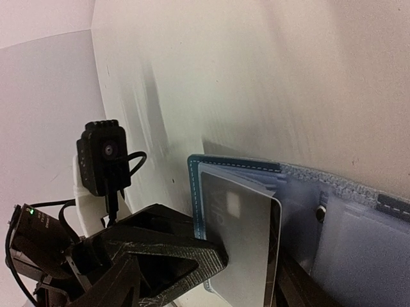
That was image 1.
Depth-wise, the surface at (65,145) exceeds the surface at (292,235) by 37 cm.
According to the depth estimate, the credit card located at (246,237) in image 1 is 9 cm from the camera.
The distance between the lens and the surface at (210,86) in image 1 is 11 cm.
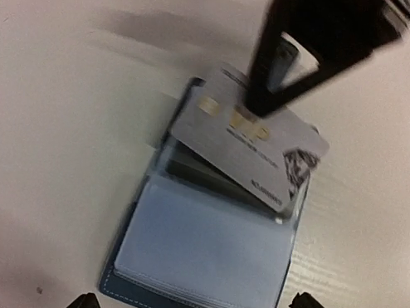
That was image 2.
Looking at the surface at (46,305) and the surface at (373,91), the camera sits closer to the surface at (46,305).
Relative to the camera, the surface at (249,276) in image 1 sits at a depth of 10 cm.
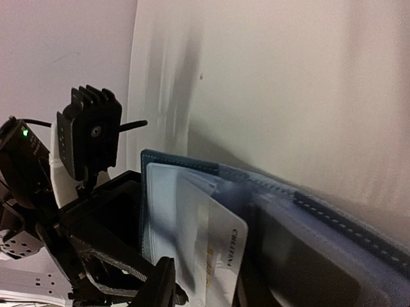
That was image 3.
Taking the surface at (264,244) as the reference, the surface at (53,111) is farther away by 31 cm.
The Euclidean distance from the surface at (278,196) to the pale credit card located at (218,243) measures 3 cm.
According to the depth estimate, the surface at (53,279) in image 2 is 14 cm from the camera.
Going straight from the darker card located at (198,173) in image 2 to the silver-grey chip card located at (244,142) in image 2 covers 3 cm.
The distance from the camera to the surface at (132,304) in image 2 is 14 cm.
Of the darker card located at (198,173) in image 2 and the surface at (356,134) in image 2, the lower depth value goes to the darker card located at (198,173) in image 2.
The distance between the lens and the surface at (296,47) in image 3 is 6 cm.
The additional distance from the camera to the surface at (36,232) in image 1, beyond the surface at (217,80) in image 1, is 4 cm.
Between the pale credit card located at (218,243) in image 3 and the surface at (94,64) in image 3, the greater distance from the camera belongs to the surface at (94,64) in image 3.
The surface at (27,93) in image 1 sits 41 cm from the camera.
